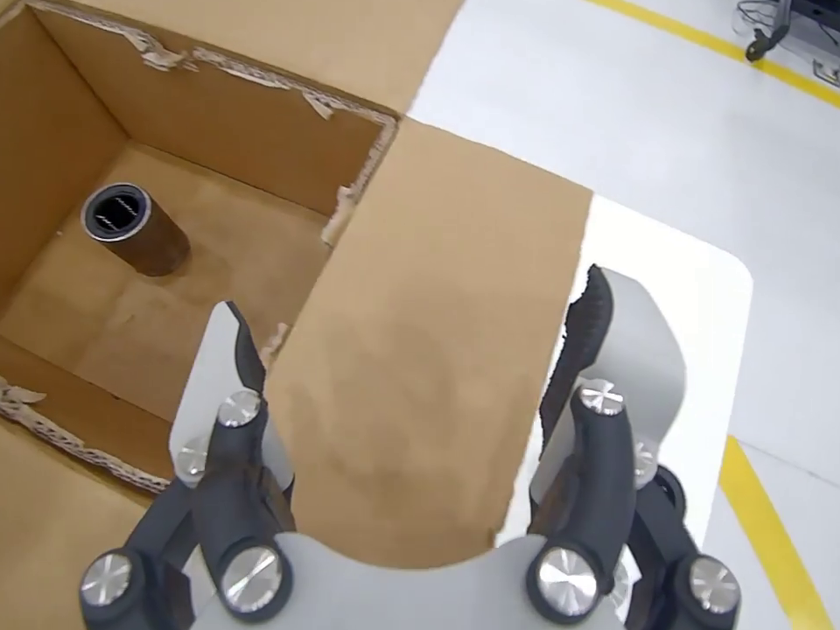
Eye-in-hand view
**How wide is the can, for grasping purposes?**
~48 millimetres

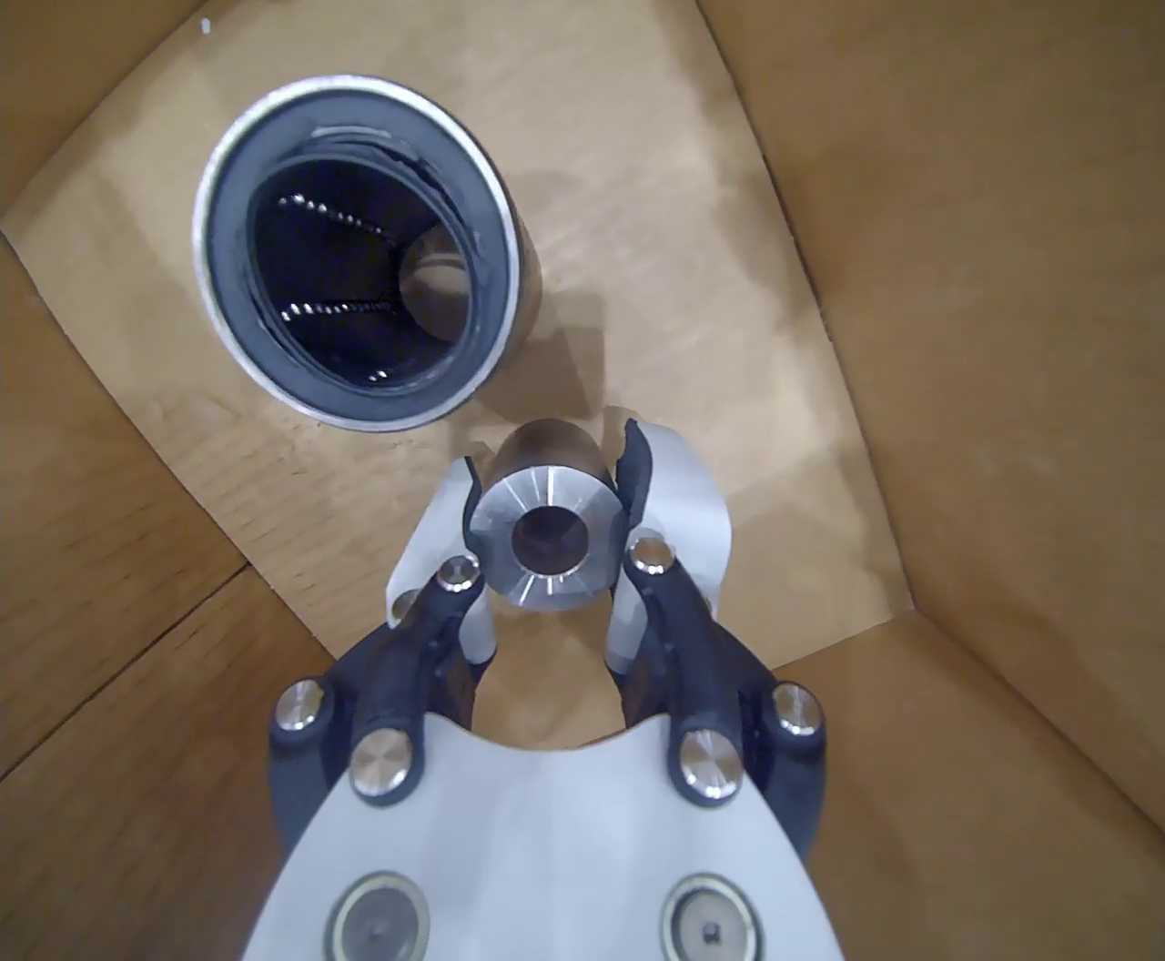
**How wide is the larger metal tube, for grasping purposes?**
~51 millimetres

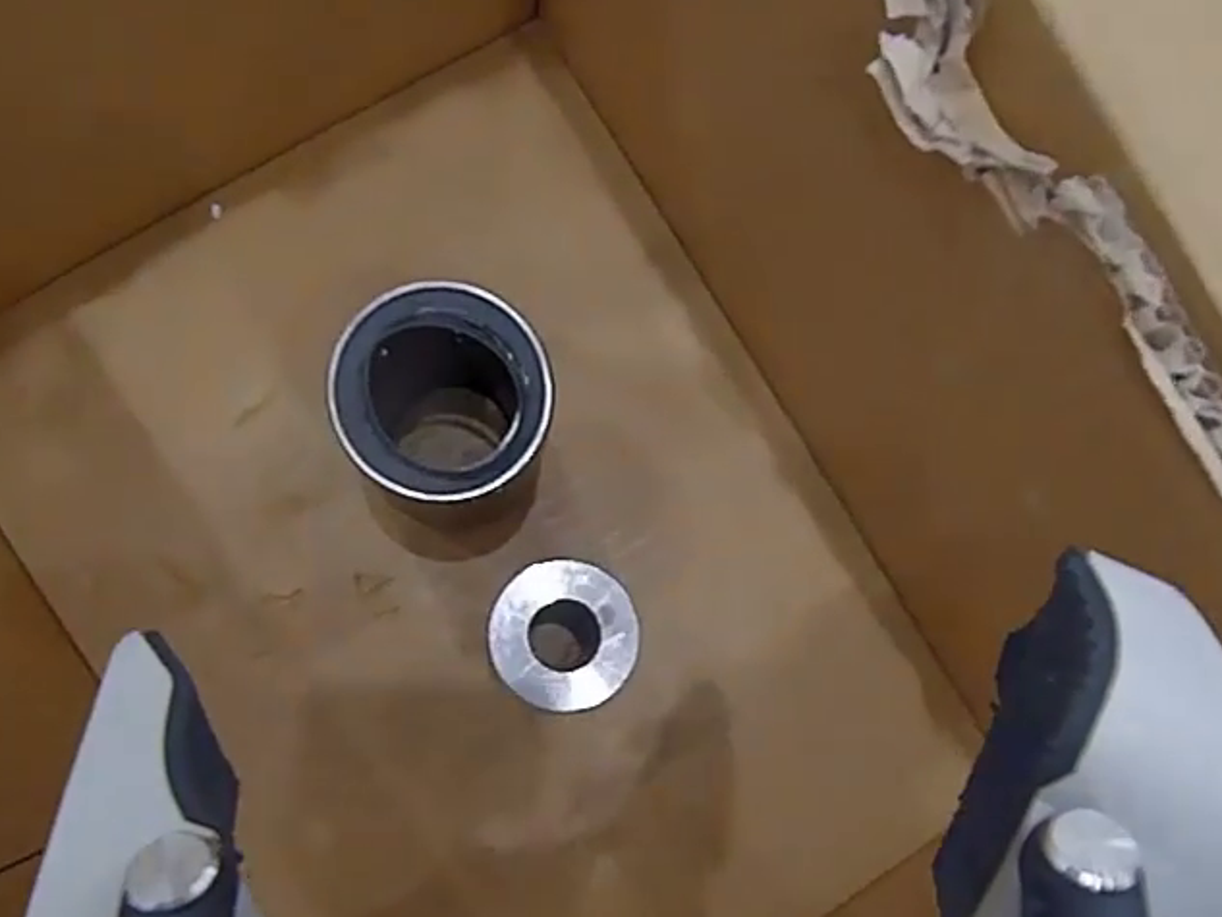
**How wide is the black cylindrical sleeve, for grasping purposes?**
~50 millimetres

